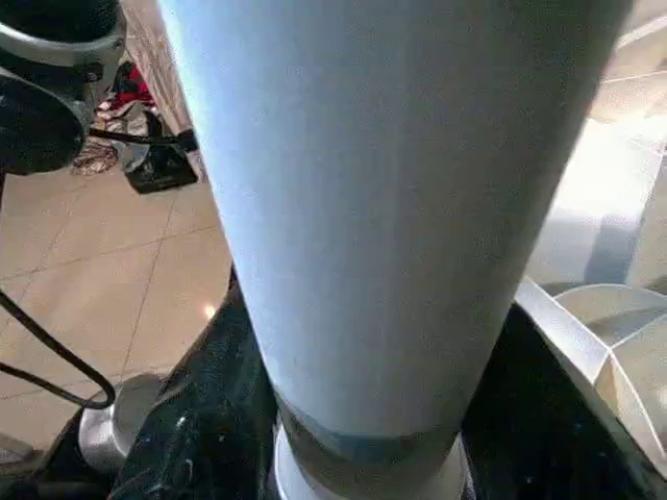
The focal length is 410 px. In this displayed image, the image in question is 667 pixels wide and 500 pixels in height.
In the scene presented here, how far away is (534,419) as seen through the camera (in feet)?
0.220

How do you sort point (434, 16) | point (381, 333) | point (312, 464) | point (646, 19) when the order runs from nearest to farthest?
point (434, 16), point (381, 333), point (312, 464), point (646, 19)

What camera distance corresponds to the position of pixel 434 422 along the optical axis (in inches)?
2.86

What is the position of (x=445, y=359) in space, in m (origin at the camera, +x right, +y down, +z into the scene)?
(0.016, 0.016, 0.060)

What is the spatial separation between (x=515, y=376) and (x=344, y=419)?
3.1cm

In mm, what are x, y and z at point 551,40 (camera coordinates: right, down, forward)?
(18, -17, 33)

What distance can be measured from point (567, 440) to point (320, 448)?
0.042 meters

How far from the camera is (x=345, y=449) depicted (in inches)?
2.95

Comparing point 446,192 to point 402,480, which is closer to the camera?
point 446,192

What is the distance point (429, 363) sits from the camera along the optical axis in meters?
0.059

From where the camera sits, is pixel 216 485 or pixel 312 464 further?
pixel 312 464

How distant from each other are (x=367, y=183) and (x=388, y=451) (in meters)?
0.056

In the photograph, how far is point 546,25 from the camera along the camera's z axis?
32mm

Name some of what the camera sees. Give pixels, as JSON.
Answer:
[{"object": "corner socket", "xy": [615, 314]}]

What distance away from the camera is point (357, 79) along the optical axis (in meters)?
0.034

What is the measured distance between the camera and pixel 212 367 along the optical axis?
0.069 metres

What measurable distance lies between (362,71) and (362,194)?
0.038 ft

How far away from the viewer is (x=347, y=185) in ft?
0.132
